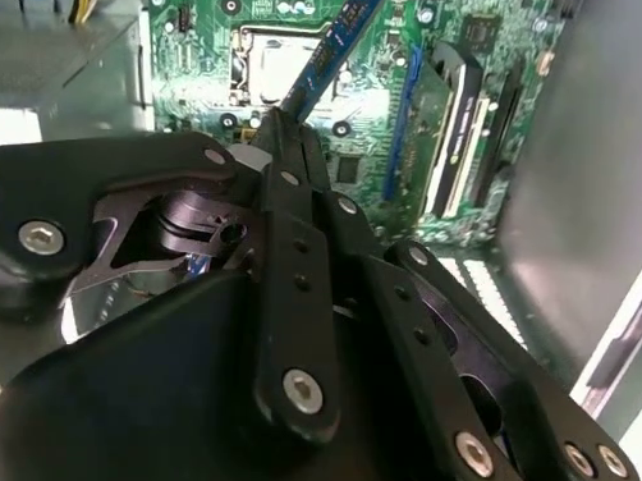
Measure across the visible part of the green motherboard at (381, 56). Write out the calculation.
True size: about 24.1 cm
Edges: (151, 51), (550, 61)
Size in the image = sqrt((550 - 151)^2 + (61 - 51)^2) = 399 px
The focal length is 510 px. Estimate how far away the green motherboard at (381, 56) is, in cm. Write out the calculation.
Depth = focal length * true size / size in the image = 510 * 24.1 / 399 = 30.8 cm
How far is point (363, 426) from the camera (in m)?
0.073
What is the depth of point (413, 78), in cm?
30.0
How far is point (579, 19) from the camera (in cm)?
28.1
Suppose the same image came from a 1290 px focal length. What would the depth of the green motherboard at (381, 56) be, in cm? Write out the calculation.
Depth = focal length * true size / size in the image = 1290 * 24.1 / 399 = 77.9 cm
